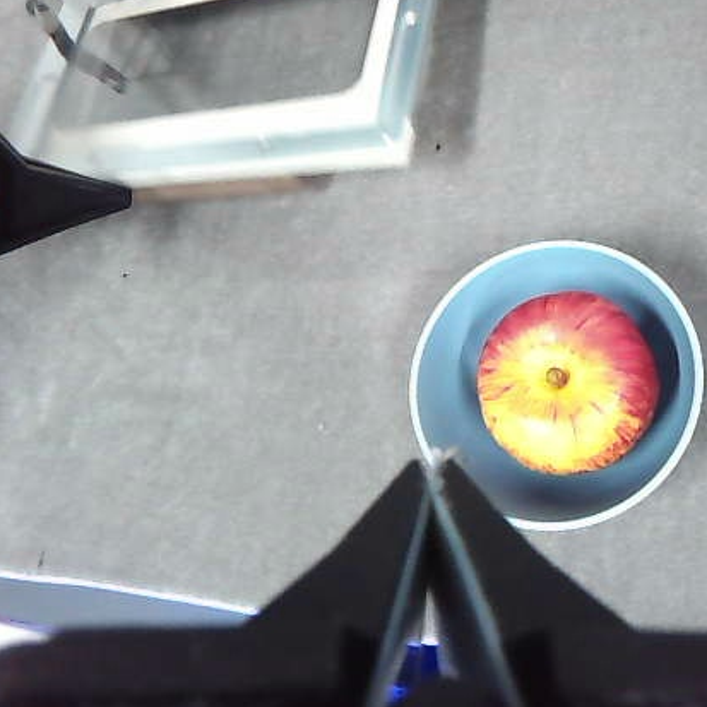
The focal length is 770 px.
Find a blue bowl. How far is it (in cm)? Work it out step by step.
Location: (533, 499)
Edge pixels: (445, 295), (673, 464)
Apparent size = sqrt((673 - 445)^2 + (464 - 295)^2) = 284 px
Actual size ≈ 12.0 cm
Distance from the camera = focal length * actual size / apparent size = 770 * 12.0 / 284 = 32.5 cm
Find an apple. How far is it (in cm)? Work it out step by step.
Location: (567, 370)
Edge pixels: (548, 294), (587, 470)
Apparent size = sqrt((587 - 548)^2 + (470 - 294)^2) = 180 px
Actual size ≈ 7.2 cm
Distance from the camera = focal length * actual size / apparent size = 770 * 7.2 / 180 = 30.8 cm
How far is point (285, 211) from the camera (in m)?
0.463
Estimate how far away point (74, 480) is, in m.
0.460
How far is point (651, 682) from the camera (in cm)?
5.4
